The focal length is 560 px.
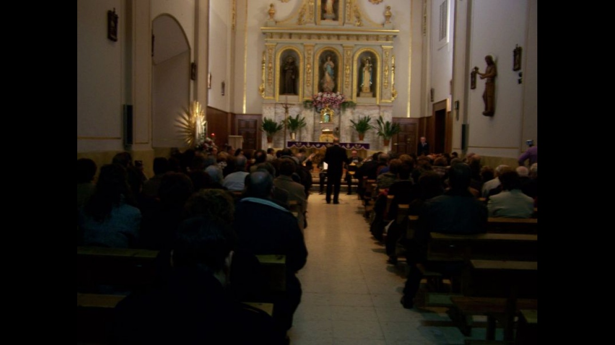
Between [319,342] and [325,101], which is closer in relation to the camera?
[319,342]

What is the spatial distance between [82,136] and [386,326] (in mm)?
5492

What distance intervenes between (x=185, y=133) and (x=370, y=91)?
8137 millimetres

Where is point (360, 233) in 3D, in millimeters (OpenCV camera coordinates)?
(793, 901, 8359)

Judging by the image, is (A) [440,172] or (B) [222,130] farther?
(B) [222,130]

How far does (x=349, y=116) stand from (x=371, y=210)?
34.3 feet

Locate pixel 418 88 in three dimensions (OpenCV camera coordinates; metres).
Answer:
(3.87, -2.91, 19.56)

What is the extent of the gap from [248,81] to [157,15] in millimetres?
8753

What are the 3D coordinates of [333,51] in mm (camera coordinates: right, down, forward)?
(900, -4184, 19406)

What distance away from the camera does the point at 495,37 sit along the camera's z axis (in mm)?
11422

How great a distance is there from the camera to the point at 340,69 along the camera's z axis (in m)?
19.4

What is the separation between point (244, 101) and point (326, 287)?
14.8 m

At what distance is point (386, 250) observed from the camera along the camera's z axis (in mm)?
6613

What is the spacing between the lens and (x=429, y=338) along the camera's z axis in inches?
161

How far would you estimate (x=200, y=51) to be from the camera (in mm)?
14195

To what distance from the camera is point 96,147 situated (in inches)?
332

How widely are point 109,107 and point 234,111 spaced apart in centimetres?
1077

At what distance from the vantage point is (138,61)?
32.3 feet

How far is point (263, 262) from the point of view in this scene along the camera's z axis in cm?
295

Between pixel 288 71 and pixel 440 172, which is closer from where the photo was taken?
pixel 440 172

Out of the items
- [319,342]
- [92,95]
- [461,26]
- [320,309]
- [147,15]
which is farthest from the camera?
[461,26]

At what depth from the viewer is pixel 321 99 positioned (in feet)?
61.8

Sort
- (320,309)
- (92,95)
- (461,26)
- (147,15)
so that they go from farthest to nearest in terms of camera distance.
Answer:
(461,26) → (147,15) → (92,95) → (320,309)
